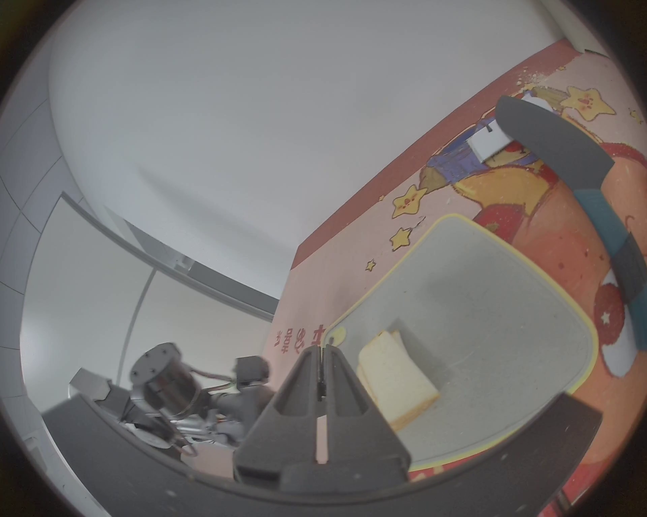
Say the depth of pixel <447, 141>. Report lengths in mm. ~211 mm
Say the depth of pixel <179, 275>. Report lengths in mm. ~439 mm
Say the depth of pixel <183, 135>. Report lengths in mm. ~361 mm
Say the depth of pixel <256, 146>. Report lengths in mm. ~381 mm
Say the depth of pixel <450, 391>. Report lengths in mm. ~92 mm
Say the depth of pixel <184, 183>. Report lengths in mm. ~527 mm
